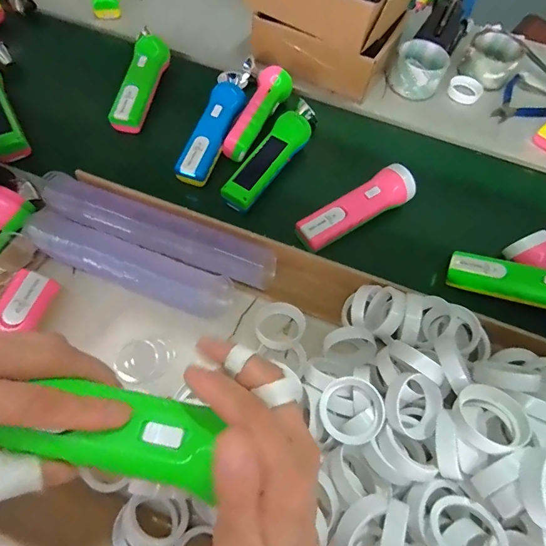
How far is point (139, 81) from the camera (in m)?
0.55
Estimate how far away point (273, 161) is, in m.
0.51
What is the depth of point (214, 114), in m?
0.53
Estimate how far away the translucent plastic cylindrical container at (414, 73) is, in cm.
62.7
